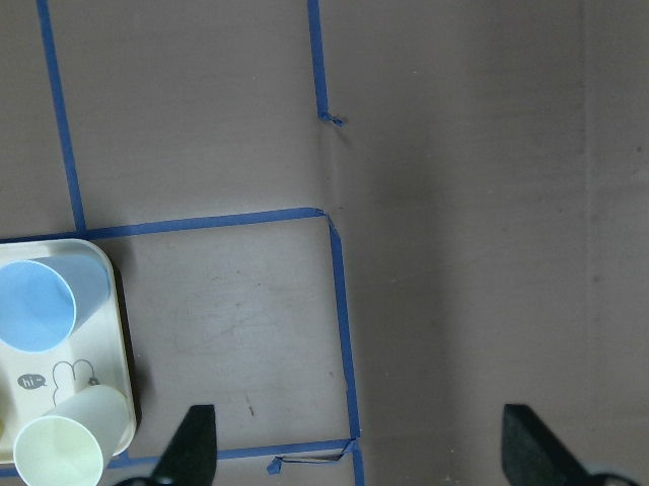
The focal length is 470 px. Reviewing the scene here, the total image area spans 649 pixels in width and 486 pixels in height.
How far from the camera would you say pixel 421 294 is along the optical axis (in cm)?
45.5

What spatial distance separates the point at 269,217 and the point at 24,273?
220mm

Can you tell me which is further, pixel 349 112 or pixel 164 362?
pixel 164 362

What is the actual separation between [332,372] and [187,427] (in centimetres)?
35.2

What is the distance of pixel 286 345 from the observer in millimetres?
465

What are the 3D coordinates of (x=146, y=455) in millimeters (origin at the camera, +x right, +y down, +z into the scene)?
(-187, 218, 487)

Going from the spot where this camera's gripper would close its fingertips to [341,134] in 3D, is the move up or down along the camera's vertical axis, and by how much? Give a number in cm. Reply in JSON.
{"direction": "up", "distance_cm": 15.9}

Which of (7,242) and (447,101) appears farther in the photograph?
(7,242)

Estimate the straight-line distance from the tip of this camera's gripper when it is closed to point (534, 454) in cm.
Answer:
5.6

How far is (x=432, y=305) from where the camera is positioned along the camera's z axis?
457 mm

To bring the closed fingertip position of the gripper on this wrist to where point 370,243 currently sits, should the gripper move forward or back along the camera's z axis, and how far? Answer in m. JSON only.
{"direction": "forward", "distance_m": 0.288}

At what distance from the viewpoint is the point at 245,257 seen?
451mm

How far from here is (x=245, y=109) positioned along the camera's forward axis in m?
0.43

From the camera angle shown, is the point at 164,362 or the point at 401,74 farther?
the point at 164,362

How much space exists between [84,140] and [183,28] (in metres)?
0.14

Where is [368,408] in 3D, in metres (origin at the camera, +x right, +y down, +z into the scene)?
(0.042, 0.165, 0.474)

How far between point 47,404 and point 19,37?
0.36 meters

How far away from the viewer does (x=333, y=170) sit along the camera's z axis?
0.44 metres

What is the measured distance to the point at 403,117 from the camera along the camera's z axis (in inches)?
16.89

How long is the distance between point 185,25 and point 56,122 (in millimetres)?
149

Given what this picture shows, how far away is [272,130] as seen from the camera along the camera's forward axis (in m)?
0.43

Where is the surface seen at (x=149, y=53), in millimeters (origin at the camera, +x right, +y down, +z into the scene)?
(-159, -173, 422)

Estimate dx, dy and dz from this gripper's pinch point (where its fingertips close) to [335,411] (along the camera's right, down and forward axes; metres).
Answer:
(-0.004, 0.111, 0.314)

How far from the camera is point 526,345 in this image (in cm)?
46.2

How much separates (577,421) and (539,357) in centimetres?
8.1
